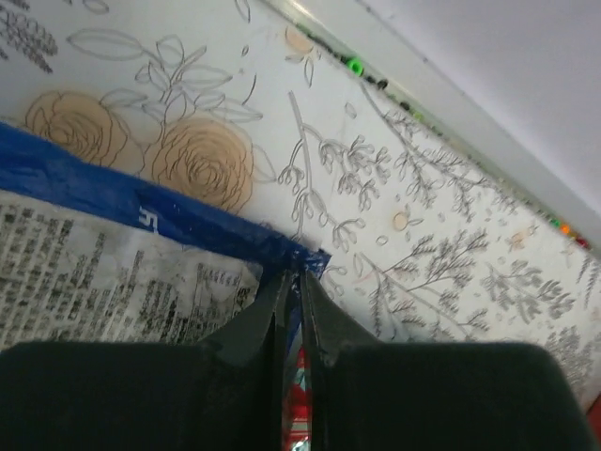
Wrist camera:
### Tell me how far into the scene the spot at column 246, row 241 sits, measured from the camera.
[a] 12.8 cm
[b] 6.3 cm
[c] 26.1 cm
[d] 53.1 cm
[a] 12.8 cm

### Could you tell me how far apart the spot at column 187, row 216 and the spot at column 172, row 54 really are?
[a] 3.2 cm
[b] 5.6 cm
[b] 5.6 cm

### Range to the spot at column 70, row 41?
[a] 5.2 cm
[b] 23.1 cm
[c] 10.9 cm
[c] 10.9 cm

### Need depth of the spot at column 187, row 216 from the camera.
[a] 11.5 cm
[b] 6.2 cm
[a] 11.5 cm

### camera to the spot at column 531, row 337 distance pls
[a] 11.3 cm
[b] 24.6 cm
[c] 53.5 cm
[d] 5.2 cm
[b] 24.6 cm

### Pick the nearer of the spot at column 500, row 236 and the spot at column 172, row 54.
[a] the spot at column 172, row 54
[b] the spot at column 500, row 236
[a] the spot at column 172, row 54

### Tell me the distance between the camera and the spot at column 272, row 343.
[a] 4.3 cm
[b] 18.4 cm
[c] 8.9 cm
[c] 8.9 cm

